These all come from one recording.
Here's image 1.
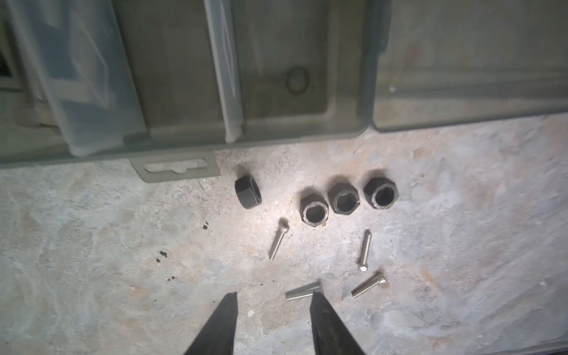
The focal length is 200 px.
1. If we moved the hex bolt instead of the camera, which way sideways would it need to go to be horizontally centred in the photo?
Left.
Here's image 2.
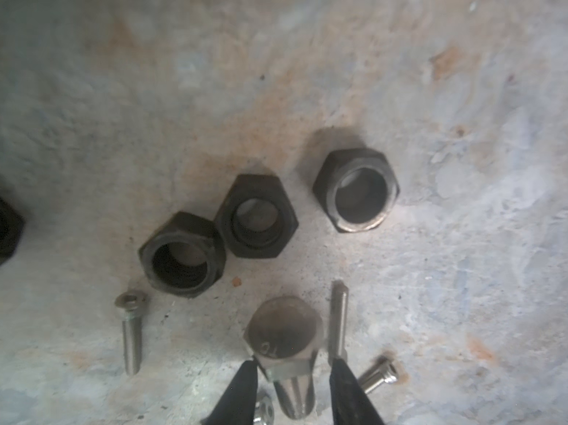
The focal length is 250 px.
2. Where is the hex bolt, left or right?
Left.
